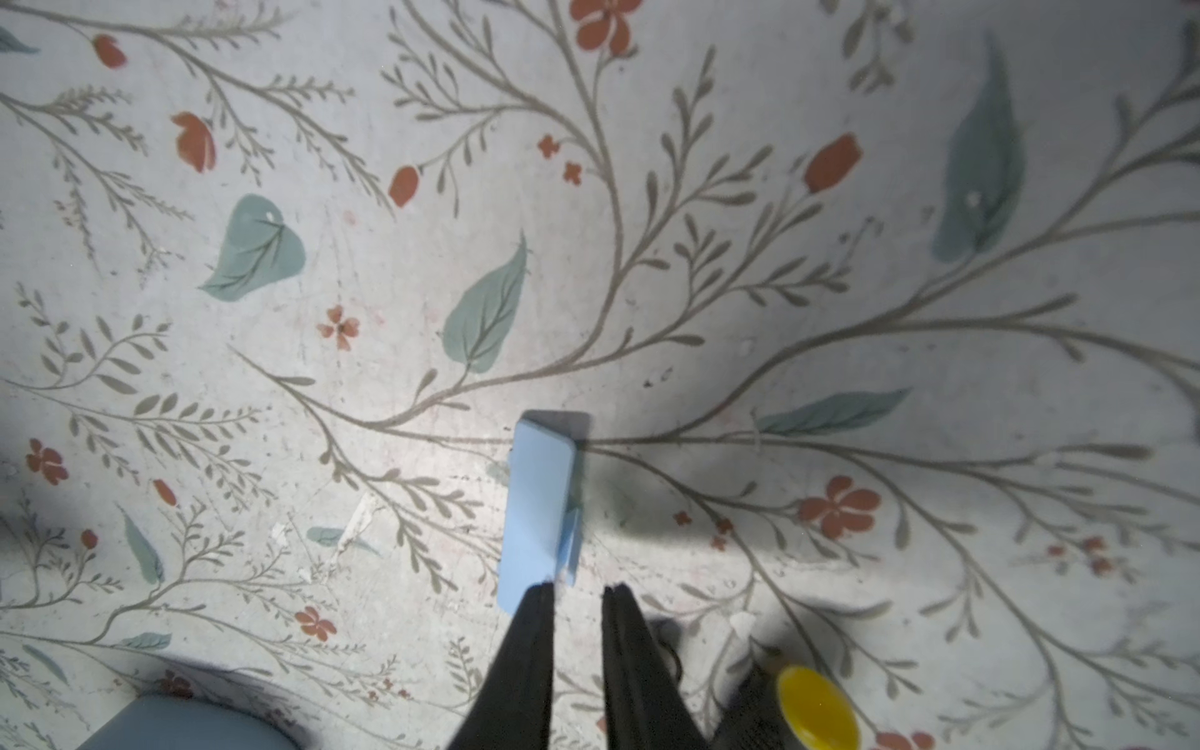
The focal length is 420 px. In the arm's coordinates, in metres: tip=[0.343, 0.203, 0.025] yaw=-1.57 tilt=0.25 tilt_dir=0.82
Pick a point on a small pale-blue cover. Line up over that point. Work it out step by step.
Small pale-blue cover: pixel (539, 513)
Spot straight below the gripper: (597, 547)
Gap right in the picture ≈ -0.015 m
Gap up in the picture ≈ 0.010 m
Picture right, in the arm's axes = (cos(yaw), sin(yaw)) = (cos(-1.57), sin(-1.57)) = (0.001, -1.000)
Picture up, in the arm's axes = (-sin(yaw), cos(yaw)) = (1.000, 0.001)
Move = gap right × picture right + gap up × picture up = -0.015 × (0.001, -1.000) + 0.010 × (1.000, 0.001) = (0.010, 0.015) m
Target = tip + move = (0.343, 0.203) + (0.010, 0.015) = (0.353, 0.218) m
Length of the move = √(0.010² + 0.015²) = 0.018 m
Lined up before the move (within 0.02 m)? 0.018 < 0.02, so yes
